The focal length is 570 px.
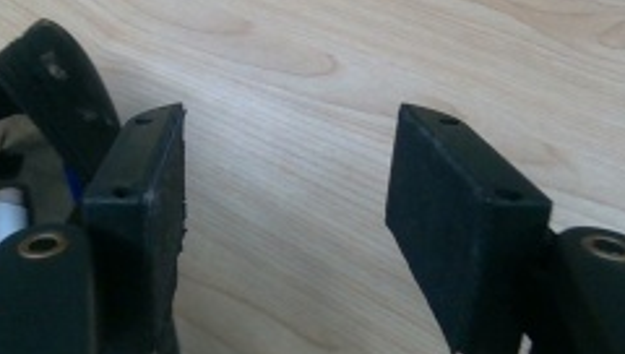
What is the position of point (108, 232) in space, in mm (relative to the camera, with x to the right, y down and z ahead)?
(-27, 7, 72)

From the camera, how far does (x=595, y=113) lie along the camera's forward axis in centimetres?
21.4

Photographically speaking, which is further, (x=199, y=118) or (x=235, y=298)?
(x=199, y=118)

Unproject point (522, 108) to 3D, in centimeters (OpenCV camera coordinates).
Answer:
(7.5, -2.6, 21.6)

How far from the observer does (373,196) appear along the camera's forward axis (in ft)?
0.671

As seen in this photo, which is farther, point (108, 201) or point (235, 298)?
point (235, 298)

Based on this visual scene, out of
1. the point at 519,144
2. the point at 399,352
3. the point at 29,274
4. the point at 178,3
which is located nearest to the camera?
the point at 29,274

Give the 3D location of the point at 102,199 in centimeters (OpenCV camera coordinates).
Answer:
(-2.7, 0.3, 7.1)

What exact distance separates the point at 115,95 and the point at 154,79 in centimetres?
1.7

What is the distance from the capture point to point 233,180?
0.684 ft

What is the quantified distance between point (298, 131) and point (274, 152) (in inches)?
0.48

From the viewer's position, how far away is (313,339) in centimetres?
18.7

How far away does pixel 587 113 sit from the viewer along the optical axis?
0.214 metres

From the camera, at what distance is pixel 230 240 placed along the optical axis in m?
0.200

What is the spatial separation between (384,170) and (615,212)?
7.4cm

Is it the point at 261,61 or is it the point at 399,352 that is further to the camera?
the point at 261,61

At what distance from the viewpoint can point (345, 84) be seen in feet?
0.730

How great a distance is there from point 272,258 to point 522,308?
0.124m

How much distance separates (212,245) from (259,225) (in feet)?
0.059

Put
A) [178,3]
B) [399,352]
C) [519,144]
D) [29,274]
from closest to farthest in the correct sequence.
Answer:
[29,274] < [399,352] < [519,144] < [178,3]

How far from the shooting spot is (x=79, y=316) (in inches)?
2.26

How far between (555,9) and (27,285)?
0.227 meters

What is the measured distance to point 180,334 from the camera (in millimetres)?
188
